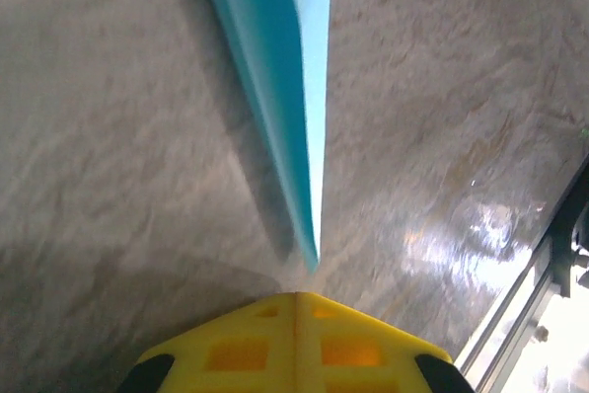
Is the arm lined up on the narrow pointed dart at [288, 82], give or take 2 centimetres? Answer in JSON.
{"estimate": false}
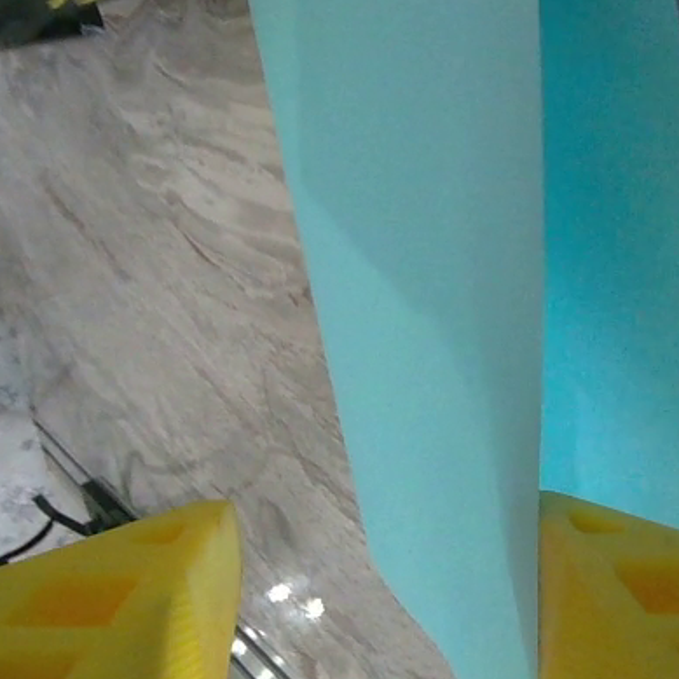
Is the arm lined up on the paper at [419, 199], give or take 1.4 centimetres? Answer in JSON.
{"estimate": false}
